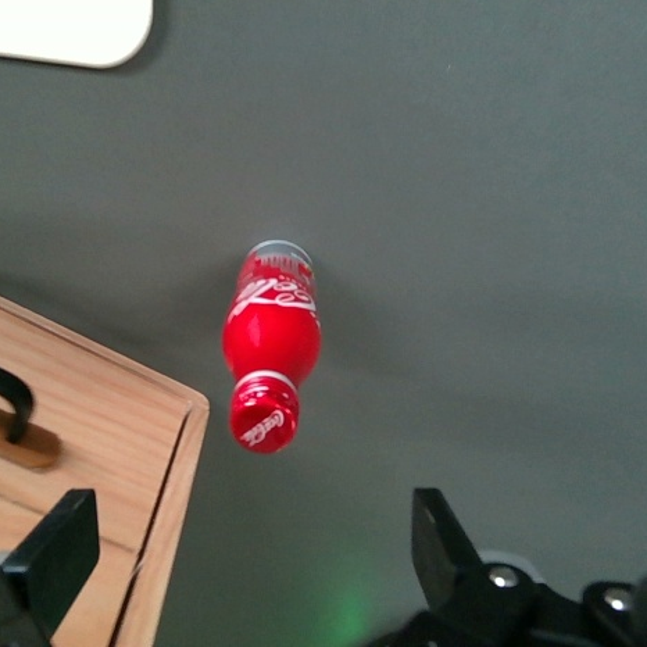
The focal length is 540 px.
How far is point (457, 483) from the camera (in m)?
0.459
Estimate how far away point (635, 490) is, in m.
0.462
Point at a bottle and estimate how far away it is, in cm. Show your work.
Location: (271, 328)
Edge pixels: (222, 346), (320, 346)
Span in pixels = 320 - 222 = 98 px
True span: about 4.9 cm
Depth = focal length * true span / span in pixels = 540 * 4.9 / 98 = 27.0 cm
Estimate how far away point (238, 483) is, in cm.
45.9
